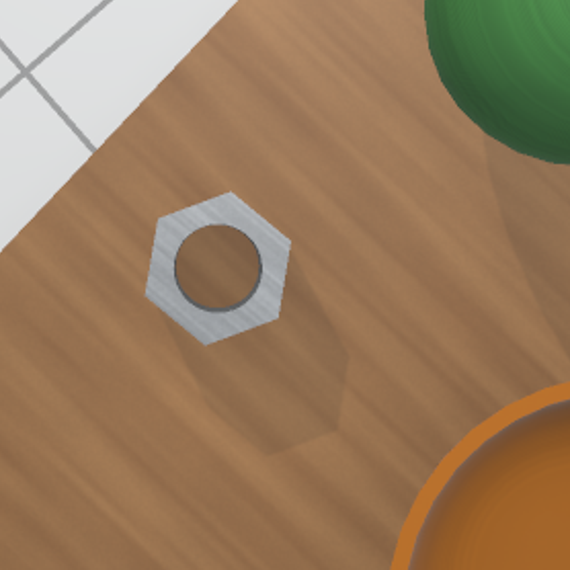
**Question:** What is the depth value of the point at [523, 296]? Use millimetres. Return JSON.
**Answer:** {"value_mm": 225}

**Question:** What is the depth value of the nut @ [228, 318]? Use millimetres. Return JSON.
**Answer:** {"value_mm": 207}

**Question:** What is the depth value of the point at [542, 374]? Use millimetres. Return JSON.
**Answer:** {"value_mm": 226}

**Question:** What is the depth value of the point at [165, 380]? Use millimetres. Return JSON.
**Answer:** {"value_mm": 221}

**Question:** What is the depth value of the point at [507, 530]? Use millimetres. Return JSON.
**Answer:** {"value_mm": 223}

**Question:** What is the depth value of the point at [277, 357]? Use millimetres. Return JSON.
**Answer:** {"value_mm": 222}

